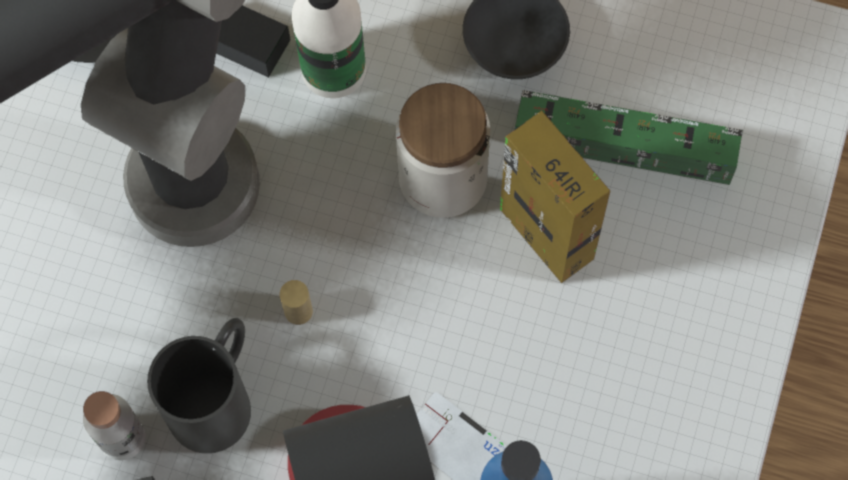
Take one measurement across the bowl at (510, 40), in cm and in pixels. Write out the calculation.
Actual span: about 10.0 cm
Edge pixels: (464, 40), (568, 40)
Span in the image = 568 - 464 = 104 px
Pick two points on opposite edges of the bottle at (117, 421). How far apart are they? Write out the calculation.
Actual span: about 4.1 cm
Edge pixels: (92, 438), (133, 411)
Span in the image = sqrt((133 - 92)^2 + (438 - 411)^2) = 49 px
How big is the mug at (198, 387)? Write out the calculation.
Actual span: about 8.3 cm
Edge pixels: (149, 391), (243, 384)
Span in the image = sqrt((243 - 149)^2 + (391 - 384)^2) = 94 px
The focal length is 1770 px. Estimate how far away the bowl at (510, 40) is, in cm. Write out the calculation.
Depth = focal length * actual span / span in the image = 1770 * 10.0 / 104 = 170.2 cm
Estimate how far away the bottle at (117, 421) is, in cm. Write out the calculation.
Depth = focal length * actual span / span in the image = 1770 * 4.1 / 49 = 148.1 cm
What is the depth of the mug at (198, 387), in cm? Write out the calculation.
Depth = focal length * actual span / span in the image = 1770 * 8.3 / 94 = 156.3 cm
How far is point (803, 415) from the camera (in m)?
2.32
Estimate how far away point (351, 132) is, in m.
1.70
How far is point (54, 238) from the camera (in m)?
1.67
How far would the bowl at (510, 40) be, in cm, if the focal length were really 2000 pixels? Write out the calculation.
Depth = focal length * actual span / span in the image = 2000 * 10.0 / 104 = 192.3 cm
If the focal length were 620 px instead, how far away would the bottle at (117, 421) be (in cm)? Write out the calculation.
Depth = focal length * actual span / span in the image = 620 * 4.1 / 49 = 51.9 cm
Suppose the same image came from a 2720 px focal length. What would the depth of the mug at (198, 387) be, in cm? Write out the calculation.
Depth = focal length * actual span / span in the image = 2720 * 8.3 / 94 = 240.2 cm
